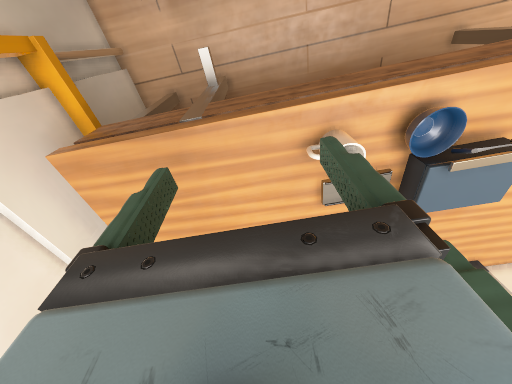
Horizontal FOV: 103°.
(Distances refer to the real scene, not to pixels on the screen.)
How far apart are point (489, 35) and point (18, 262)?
176.1 centimetres

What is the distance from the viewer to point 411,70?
0.462 meters

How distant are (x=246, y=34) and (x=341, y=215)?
45.16 inches

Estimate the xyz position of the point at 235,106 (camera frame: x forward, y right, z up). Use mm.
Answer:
(499, -50, 211)

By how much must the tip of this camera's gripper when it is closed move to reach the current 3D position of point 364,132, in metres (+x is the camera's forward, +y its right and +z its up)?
(0.322, 0.262, 0.118)

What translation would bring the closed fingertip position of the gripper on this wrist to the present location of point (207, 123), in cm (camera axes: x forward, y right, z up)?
(29.6, -9.8, 13.1)

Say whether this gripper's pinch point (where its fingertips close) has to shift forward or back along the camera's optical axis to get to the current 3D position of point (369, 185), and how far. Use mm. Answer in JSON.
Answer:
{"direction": "back", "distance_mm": 60}

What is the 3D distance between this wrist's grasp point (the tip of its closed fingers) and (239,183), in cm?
39.6

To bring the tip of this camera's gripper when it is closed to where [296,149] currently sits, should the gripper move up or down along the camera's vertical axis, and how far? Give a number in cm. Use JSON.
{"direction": "up", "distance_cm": 8.3}

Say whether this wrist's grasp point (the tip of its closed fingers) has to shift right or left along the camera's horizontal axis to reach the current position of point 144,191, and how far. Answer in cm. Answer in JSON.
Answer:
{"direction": "left", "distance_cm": 6.0}

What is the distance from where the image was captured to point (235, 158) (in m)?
0.500

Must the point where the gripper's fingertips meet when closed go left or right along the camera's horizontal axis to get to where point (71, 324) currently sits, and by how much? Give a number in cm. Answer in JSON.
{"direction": "left", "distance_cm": 3.8}

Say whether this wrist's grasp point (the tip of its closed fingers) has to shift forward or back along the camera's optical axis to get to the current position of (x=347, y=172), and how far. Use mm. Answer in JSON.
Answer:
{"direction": "back", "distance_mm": 48}

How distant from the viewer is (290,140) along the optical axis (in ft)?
1.566

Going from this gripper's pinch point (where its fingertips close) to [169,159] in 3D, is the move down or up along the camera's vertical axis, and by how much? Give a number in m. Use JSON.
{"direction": "up", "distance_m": 0.059}

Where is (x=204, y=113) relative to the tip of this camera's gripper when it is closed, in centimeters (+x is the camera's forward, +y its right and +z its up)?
(35.0, -11.9, 17.4)

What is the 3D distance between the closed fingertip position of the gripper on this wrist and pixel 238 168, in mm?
370

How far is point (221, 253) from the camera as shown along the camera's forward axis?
0.061 meters

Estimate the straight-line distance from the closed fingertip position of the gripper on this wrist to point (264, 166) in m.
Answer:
0.370

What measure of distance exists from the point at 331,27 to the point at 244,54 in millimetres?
418
